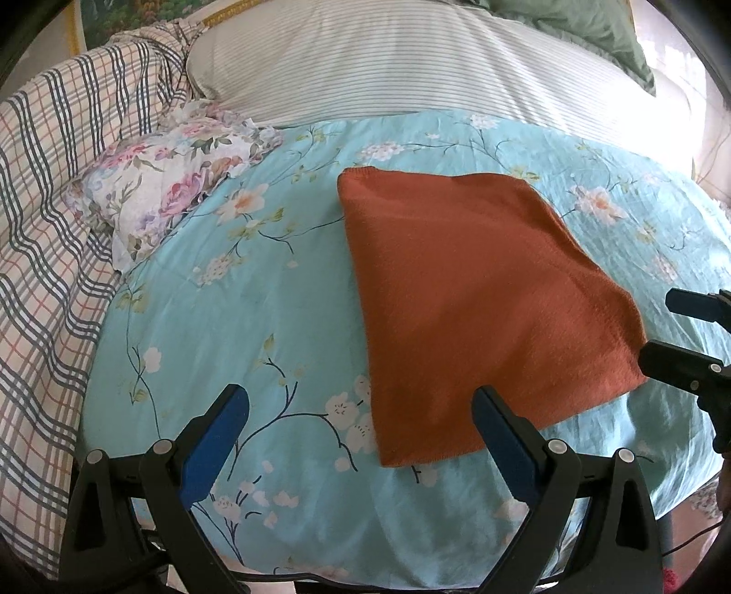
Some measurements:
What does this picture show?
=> A robot's gripper is held over a bed with a floral sheet, where a piece of fabric lies spread out near some pillows and a plaid cover.
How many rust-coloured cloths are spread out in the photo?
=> Just one
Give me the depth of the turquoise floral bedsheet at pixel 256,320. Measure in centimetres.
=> Around 25 cm
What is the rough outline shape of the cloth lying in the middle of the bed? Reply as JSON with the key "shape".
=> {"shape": "irregular quadrilateral"}
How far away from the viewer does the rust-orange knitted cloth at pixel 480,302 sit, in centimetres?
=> Around 19 cm
